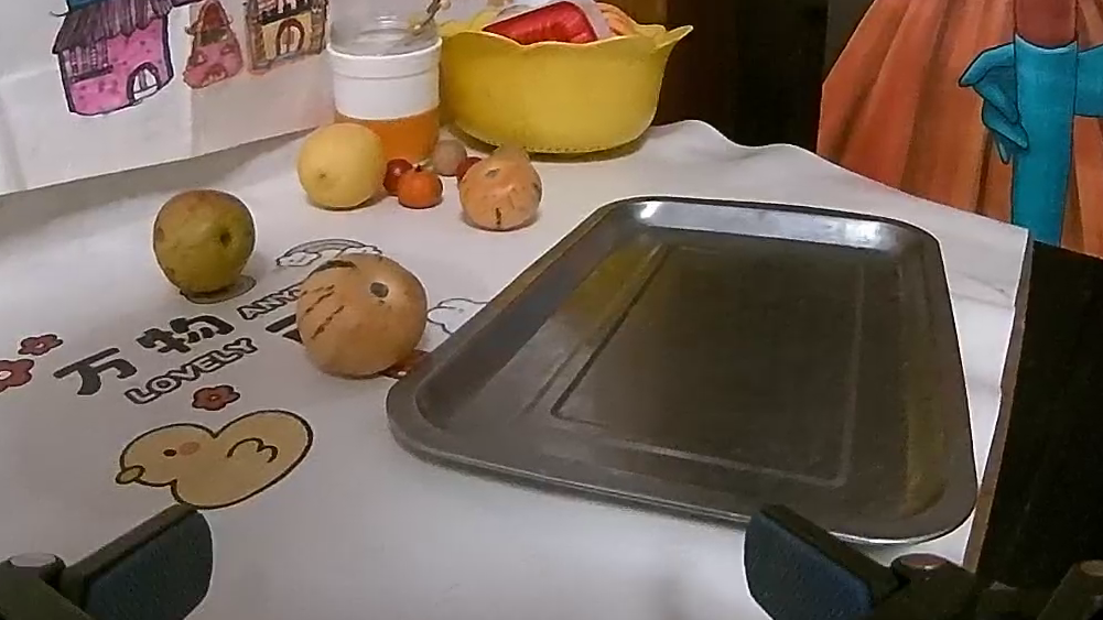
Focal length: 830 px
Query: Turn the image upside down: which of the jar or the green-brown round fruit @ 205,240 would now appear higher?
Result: the green-brown round fruit
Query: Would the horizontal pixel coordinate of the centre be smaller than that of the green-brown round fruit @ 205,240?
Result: no
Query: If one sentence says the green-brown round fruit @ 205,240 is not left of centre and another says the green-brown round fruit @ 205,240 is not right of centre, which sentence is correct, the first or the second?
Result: the second
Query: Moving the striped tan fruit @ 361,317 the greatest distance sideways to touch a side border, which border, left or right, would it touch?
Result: right
